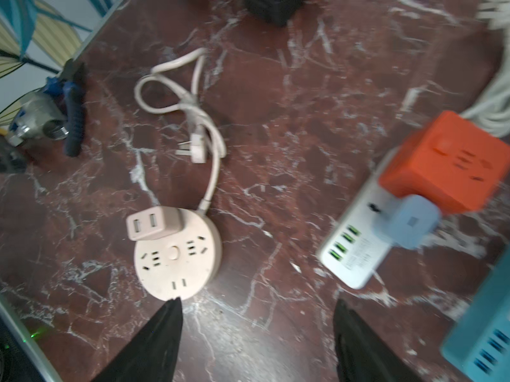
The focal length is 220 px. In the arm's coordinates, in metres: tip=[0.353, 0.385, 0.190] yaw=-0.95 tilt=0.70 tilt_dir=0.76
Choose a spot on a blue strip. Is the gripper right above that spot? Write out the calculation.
Blue strip: pixel (499, 331)
Spot straight below the gripper: (270, 266)
Error right in the image ≈ 0.212 m
Error up in the image ≈ -0.045 m
Image right, in the arm's axes = (cos(yaw), sin(yaw)) = (cos(-0.95), sin(-0.95)) = (0.582, -0.813)
Image up, in the arm's axes = (-sin(yaw), cos(yaw)) = (0.813, 0.582)
Move = error right * image right + error up * image up = 0.212 * (0.582, -0.813) + (-0.045) * (0.813, 0.582) = (0.087, -0.199) m
Goal = tip + move = (0.353, 0.385) + (0.087, -0.199) = (0.440, 0.186) m
Length of the move = sqrt(0.087^2 + (-0.199)^2) = 0.217 m
Lined up (within 0.02 m)? 0.217 >= 0.02, so no
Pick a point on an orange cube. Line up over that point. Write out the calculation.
Orange cube: pixel (446, 162)
Spot straight below the gripper: (270, 266)
Error right in the image ≈ 0.144 m
Error up in the image ≈ 0.088 m
Image right, in the arm's axes = (cos(yaw), sin(yaw)) = (cos(-0.95), sin(-0.95)) = (0.582, -0.813)
Image up, in the arm's axes = (-sin(yaw), cos(yaw)) = (0.813, 0.582)
Move = error right * image right + error up * image up = 0.144 * (0.582, -0.813) + 0.088 * (0.813, 0.582) = (0.155, -0.066) m
Goal = tip + move = (0.353, 0.385) + (0.155, -0.066) = (0.508, 0.319) m
Length of the move = sqrt(0.155^2 + (-0.066)^2) = 0.168 m
Already lined up (within 0.02 m)? 0.168 >= 0.02, so no
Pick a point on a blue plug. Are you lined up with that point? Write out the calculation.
Blue plug: pixel (413, 222)
Spot straight below the gripper: (270, 266)
Error right in the image ≈ 0.124 m
Error up in the image ≈ 0.045 m
Image right, in the arm's axes = (cos(yaw), sin(yaw)) = (cos(-0.95), sin(-0.95)) = (0.582, -0.813)
Image up, in the arm's axes = (-sin(yaw), cos(yaw)) = (0.813, 0.582)
Move = error right * image right + error up * image up = 0.124 * (0.582, -0.813) + 0.045 * (0.813, 0.582) = (0.109, -0.075) m
Goal = tip + move = (0.353, 0.385) + (0.109, -0.075) = (0.462, 0.310) m
Length of the move = sqrt(0.109^2 + (-0.075)^2) = 0.132 m
Lined up (within 0.02 m)? 0.132 >= 0.02, so no
